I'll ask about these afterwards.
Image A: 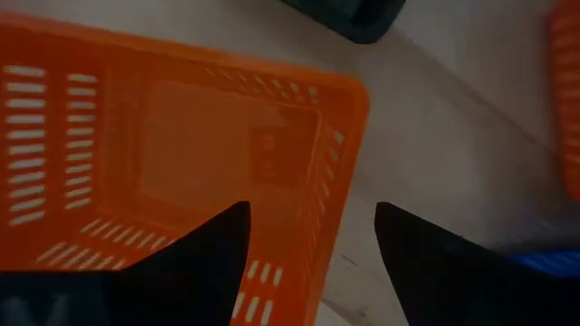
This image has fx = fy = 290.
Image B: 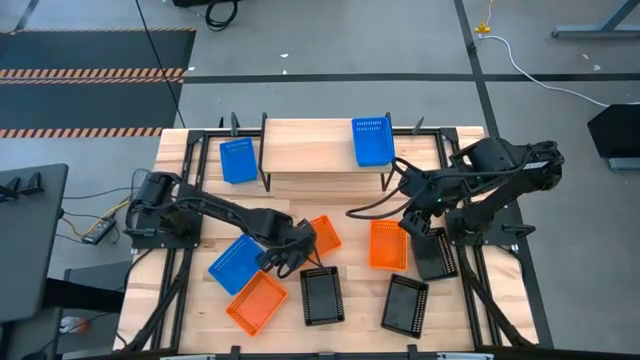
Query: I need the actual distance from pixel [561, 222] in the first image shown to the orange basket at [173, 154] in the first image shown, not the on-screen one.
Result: 208 mm
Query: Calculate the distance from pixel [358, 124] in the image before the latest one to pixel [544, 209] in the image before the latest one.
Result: 125 mm
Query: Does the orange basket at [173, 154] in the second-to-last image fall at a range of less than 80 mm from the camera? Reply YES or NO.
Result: NO
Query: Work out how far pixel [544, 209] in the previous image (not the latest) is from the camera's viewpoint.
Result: 147 mm
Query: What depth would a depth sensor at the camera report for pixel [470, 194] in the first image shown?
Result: 151 mm
